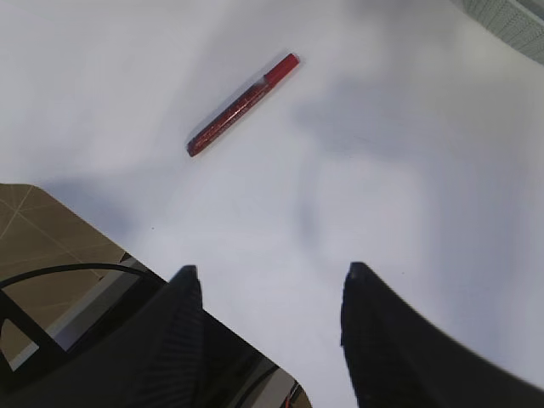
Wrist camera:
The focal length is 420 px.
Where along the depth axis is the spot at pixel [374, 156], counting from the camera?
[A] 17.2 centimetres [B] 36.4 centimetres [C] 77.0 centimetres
[B]

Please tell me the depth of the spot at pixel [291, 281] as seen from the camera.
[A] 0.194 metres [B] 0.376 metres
[B]

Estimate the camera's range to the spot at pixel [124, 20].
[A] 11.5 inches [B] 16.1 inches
[B]

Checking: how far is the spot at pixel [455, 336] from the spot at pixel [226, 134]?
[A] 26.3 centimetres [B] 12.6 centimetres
[A]

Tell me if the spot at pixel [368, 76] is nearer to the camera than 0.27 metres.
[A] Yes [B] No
[B]

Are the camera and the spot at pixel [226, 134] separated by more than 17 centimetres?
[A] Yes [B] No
[A]

